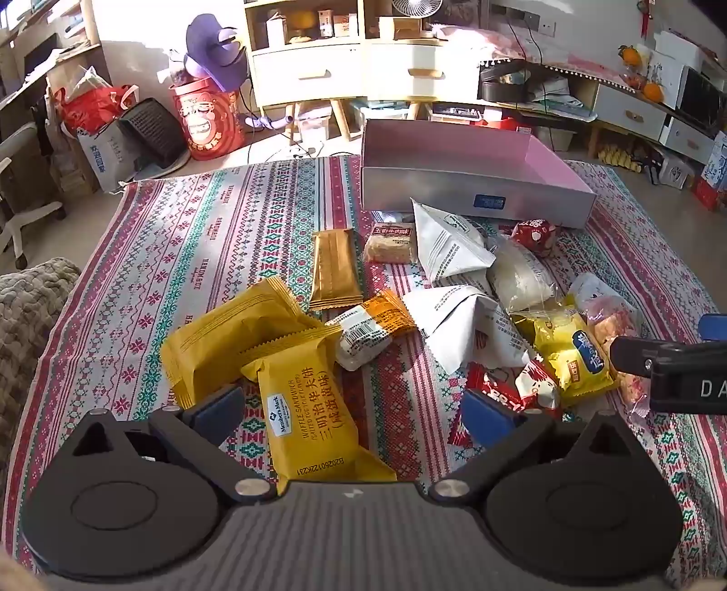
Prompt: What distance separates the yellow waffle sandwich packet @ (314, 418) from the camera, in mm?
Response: 161

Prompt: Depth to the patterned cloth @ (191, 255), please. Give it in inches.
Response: 12

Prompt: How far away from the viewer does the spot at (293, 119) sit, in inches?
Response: 41

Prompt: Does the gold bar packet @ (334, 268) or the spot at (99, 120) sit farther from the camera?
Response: spot at (99, 120)

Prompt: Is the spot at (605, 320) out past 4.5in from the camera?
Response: Yep

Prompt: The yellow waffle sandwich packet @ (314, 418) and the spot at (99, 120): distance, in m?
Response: 1.41

